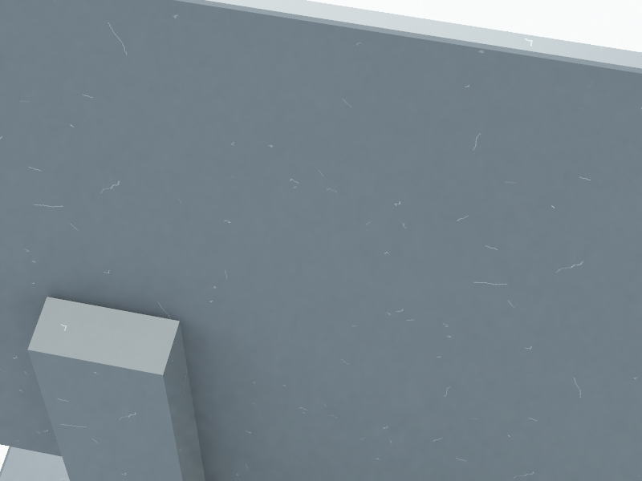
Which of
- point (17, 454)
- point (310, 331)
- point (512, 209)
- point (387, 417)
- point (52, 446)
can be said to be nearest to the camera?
point (512, 209)

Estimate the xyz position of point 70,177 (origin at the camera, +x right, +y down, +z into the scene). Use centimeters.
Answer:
(-8.9, -2.2, 56.8)

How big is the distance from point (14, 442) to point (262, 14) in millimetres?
363

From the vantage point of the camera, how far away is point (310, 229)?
56.3 cm

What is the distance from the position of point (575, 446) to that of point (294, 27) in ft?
0.839

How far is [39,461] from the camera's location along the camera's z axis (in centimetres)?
89.8

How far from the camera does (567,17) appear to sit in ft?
7.603

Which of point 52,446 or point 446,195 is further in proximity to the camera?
point 52,446

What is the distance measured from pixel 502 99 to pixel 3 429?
0.370 meters

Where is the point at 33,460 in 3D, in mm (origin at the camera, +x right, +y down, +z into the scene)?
(-162, 124, 899)

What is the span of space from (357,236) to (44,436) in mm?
261

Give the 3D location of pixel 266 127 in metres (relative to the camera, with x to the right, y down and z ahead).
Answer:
(-0.018, -0.037, 0.519)

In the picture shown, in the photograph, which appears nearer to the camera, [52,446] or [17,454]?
[52,446]

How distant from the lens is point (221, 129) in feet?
1.723

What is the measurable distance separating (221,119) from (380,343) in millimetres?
137

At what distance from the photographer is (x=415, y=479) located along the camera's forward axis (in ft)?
2.328

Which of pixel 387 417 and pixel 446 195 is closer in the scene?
pixel 446 195

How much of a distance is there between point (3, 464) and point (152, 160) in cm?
40.1

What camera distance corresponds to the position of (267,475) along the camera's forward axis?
29.11 inches

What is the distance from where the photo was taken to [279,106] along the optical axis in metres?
0.508

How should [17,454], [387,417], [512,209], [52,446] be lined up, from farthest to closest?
[17,454]
[52,446]
[387,417]
[512,209]

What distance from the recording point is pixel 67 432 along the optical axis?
683 mm

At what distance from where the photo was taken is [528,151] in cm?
50.0
